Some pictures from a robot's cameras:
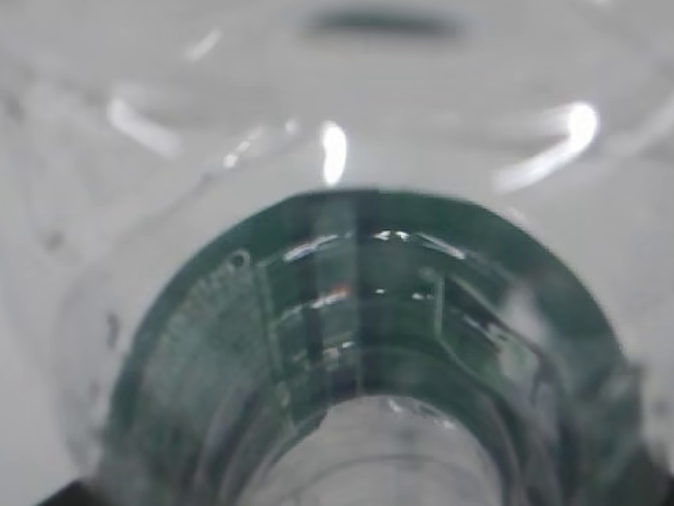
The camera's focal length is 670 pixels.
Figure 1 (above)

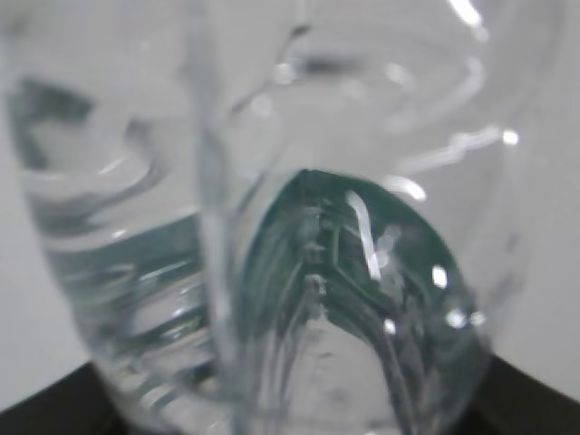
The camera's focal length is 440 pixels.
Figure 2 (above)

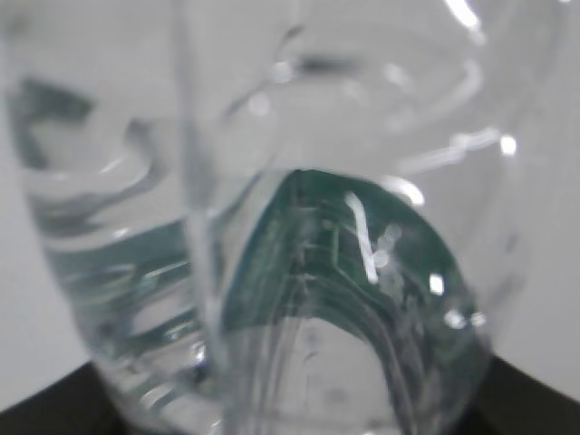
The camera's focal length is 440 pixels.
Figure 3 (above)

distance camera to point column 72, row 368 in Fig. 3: 353 mm
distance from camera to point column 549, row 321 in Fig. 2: 282 mm
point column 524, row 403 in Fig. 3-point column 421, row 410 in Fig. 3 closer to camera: Point column 524, row 403 in Fig. 3
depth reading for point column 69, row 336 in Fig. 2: 342 mm
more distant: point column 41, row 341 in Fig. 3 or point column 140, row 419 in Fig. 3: Point column 41, row 341 in Fig. 3
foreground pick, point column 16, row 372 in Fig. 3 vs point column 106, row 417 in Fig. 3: Point column 106, row 417 in Fig. 3
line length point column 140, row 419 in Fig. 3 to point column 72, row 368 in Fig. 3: 333 mm
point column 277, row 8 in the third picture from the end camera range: 342 mm
